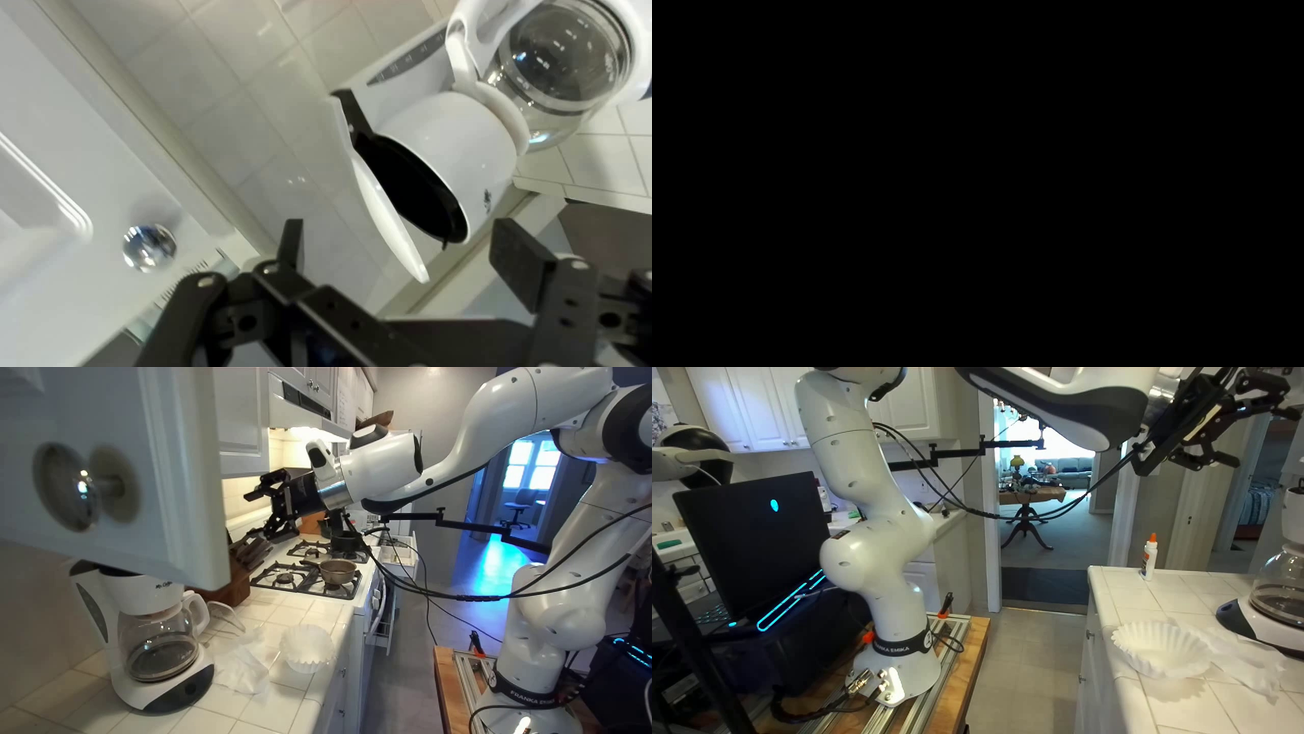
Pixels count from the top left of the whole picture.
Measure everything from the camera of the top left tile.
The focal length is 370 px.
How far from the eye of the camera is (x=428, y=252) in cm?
72.5

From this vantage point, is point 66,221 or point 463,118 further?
point 463,118

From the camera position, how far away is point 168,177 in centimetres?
25.5

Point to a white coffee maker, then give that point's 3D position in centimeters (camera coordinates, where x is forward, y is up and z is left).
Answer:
(453, 147), at (32.8, 3.3, -11.0)

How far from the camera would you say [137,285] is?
253mm

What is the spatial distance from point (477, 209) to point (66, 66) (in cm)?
31.8

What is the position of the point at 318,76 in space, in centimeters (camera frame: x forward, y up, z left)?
(59.2, 17.2, 1.7)

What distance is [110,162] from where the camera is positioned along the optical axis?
239 mm

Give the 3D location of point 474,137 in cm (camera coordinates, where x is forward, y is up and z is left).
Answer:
(33.6, 4.4, -13.1)

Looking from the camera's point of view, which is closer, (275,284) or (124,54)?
(275,284)

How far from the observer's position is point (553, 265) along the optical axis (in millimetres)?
125

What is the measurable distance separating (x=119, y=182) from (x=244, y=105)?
1.112 ft

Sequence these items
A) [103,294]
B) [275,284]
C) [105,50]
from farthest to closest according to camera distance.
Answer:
[105,50]
[103,294]
[275,284]

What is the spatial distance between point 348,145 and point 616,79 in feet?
0.903

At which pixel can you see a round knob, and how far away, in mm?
[149,247], 238 mm

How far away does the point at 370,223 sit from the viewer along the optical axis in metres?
0.667

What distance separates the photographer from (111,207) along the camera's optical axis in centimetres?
24.1

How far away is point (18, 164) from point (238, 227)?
0.514 feet

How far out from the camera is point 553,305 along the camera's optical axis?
9.2cm
